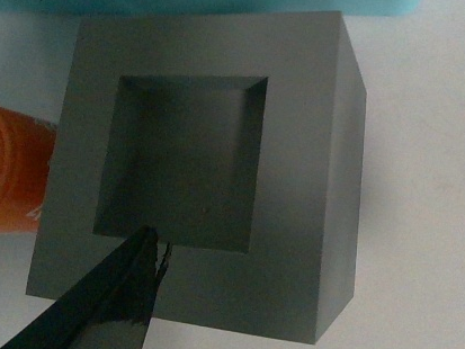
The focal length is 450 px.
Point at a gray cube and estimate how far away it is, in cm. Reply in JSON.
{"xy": [212, 130], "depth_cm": 14.4}
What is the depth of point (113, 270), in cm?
8.2
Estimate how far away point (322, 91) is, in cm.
12.6
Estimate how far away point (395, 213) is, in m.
0.192
